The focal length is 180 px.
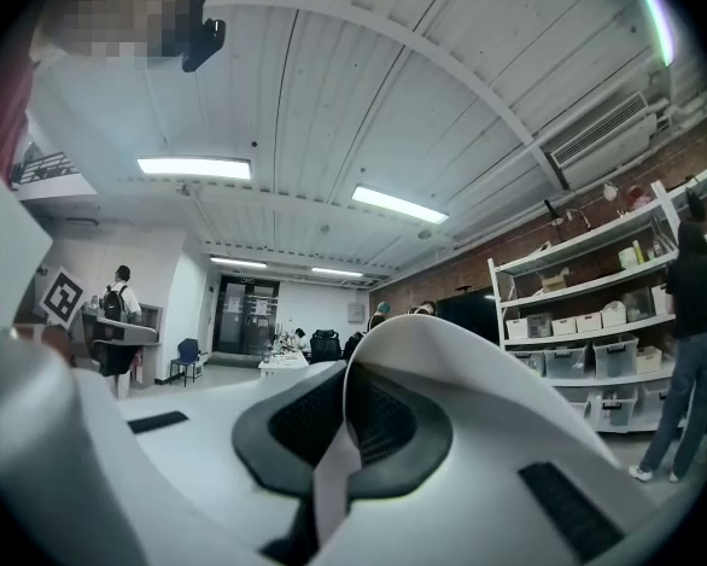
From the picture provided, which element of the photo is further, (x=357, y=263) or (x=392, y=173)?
(x=357, y=263)

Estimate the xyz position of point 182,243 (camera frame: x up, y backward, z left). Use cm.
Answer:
(70.2, -254.3, 311.6)

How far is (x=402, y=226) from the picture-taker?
2.71 meters

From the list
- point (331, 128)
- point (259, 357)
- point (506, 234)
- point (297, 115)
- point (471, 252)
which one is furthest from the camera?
point (259, 357)

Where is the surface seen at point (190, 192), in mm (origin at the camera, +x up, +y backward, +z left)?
(1144, -1697, 2096)

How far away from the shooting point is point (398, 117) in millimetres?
1179

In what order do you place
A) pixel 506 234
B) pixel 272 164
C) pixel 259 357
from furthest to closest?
pixel 259 357 > pixel 506 234 > pixel 272 164

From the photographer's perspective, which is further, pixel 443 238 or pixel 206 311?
pixel 206 311

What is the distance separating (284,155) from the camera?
60.62 inches

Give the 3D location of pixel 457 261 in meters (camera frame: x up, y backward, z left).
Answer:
(0.381, -3.018, -1.883)

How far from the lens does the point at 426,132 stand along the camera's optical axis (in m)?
1.28

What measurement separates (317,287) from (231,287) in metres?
2.61

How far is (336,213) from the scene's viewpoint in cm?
235.2

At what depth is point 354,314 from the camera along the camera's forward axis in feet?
17.87

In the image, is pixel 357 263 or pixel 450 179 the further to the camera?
pixel 357 263

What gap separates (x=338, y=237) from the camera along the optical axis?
325.7 centimetres

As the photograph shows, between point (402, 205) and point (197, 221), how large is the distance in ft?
11.11

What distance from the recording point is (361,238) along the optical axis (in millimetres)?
3308

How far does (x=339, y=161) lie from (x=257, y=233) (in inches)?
86.10

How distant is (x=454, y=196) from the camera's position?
6.814 ft

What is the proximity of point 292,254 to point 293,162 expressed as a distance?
2525 millimetres

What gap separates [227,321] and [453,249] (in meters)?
5.93

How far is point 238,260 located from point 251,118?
2.74 m
